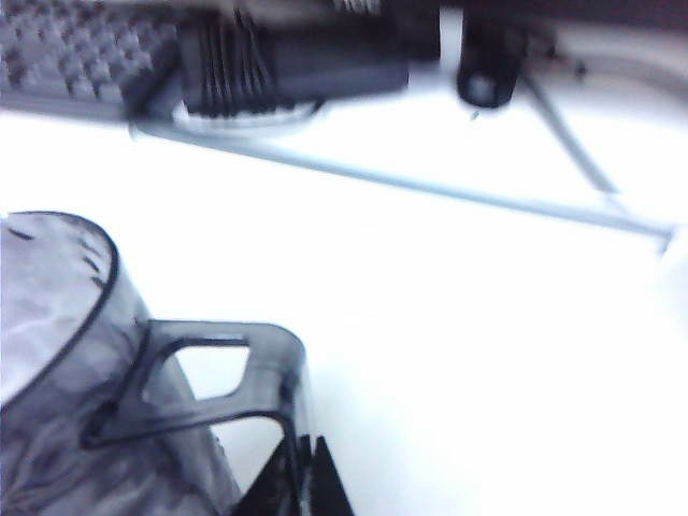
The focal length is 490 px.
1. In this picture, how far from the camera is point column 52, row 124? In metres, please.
0.330 metres.
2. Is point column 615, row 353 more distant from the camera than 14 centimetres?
Yep.
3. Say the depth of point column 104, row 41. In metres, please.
0.341 metres.
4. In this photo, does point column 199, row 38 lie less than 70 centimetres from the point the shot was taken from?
Yep.
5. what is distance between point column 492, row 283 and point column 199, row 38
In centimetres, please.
24.7 centimetres.
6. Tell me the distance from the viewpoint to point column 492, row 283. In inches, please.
9.2 inches.
